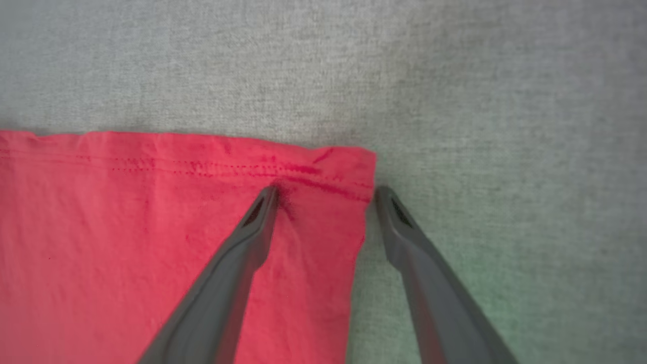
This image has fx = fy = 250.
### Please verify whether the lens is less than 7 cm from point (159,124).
no

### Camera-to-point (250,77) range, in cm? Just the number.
11.4

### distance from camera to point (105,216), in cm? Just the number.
14.1

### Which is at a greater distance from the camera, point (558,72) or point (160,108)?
point (160,108)

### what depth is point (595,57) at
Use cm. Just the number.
8.1

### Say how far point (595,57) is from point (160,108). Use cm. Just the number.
18.6

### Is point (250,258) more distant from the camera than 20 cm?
no

